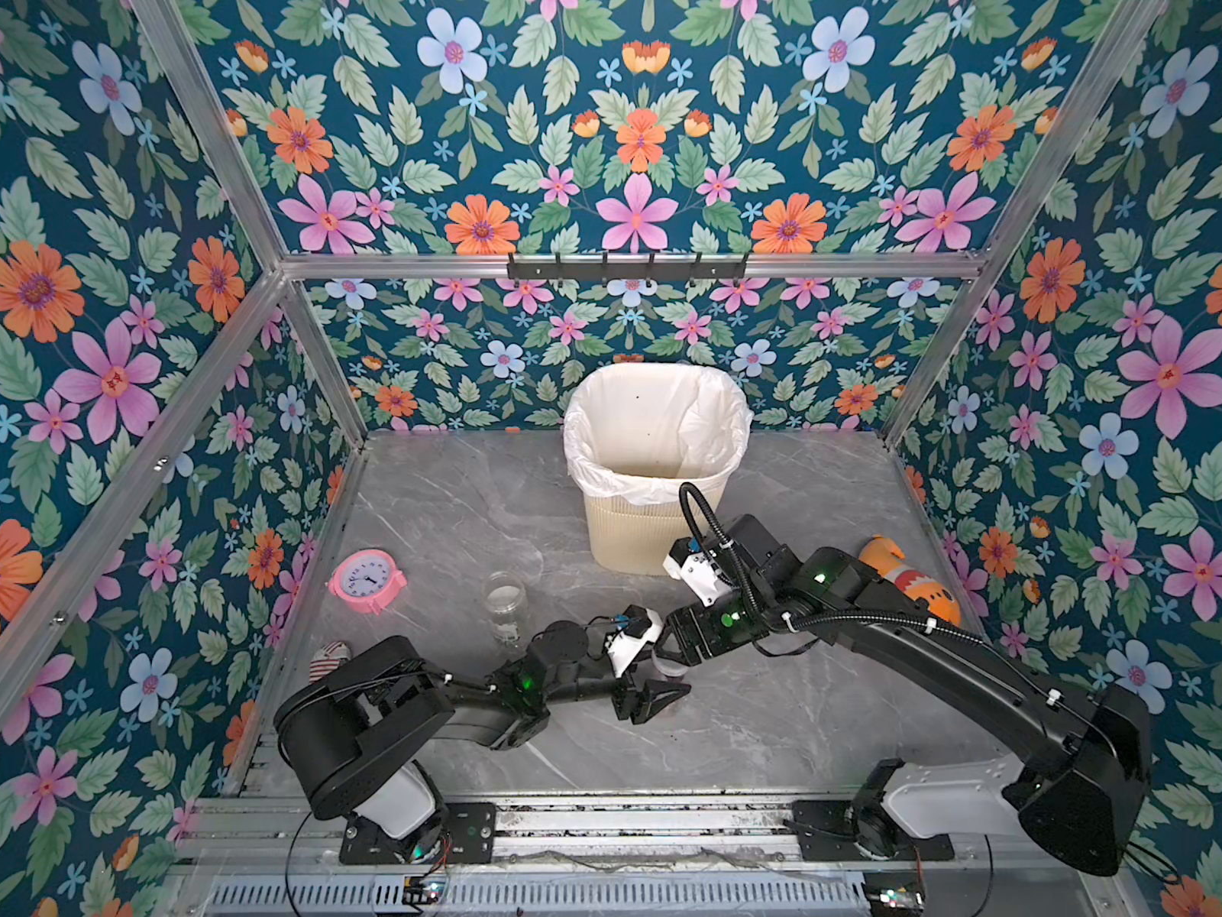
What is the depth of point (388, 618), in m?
0.965
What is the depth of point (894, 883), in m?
0.723
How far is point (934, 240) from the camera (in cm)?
93.5
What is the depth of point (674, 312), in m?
1.037
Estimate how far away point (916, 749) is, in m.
0.824
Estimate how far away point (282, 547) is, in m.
1.000
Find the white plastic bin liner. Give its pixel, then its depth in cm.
(652, 433), 98.4 cm
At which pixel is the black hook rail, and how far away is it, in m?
(516, 269), 0.930 m
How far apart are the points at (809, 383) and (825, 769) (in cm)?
72.4
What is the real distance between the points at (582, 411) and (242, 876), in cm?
76.6
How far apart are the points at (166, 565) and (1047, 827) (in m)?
0.984
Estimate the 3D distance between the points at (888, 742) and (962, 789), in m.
0.312
